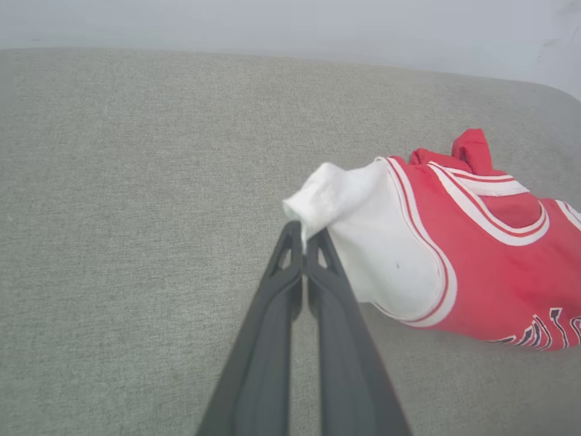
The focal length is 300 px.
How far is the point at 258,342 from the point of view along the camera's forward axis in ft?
0.209

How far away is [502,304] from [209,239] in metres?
0.236

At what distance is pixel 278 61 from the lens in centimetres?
40.7

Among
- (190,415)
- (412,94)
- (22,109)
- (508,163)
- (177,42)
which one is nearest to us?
(190,415)

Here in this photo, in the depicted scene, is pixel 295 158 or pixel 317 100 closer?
pixel 295 158

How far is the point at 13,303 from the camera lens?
20.8cm

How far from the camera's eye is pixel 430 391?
0.716ft

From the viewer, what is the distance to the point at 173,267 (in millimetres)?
231

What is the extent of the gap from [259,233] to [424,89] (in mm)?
354

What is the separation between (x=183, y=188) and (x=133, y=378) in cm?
14.8

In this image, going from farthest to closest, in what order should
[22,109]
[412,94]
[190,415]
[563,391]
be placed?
1. [412,94]
2. [22,109]
3. [563,391]
4. [190,415]

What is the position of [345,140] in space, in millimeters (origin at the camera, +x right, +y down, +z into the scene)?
(62, -87, 325)

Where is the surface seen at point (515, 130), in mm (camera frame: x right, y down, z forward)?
(333, -130, 397)

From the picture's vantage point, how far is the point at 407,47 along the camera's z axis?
60.7cm

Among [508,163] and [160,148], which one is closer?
[160,148]

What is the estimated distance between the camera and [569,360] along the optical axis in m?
0.244

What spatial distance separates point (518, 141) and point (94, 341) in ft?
1.717

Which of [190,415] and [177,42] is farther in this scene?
[177,42]

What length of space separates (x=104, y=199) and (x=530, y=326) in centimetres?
36.9

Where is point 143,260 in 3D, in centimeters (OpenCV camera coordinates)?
(-11.0, 3.2, 23.1)

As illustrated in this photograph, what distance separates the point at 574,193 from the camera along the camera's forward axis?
346 mm

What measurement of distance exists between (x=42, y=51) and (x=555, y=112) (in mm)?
783

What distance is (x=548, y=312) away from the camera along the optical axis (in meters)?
0.233
